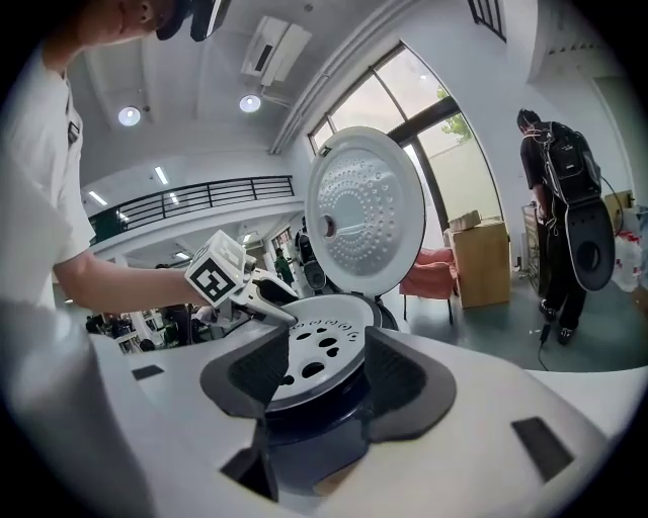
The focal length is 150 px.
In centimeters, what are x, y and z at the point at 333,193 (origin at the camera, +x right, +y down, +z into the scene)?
(1.6, -10.6, 26.2)

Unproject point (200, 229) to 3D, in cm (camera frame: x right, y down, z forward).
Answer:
(-306.1, -61.0, 320.3)

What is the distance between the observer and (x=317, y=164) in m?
0.267

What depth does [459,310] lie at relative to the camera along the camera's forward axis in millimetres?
1226

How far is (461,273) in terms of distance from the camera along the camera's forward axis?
1180 mm

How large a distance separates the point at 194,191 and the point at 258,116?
3.171m

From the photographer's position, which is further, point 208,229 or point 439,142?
point 208,229

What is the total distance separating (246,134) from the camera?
410.0cm

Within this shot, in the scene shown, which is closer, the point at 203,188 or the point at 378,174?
the point at 378,174

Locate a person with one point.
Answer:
[562,211]

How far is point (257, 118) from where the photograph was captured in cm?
391.1

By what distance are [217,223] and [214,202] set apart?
2.342ft

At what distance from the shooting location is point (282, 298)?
0.301 meters

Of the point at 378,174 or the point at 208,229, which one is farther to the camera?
the point at 208,229

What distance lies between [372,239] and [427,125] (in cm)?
313.3

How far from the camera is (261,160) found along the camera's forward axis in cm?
449.8

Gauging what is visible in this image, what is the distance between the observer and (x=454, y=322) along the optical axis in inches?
43.84
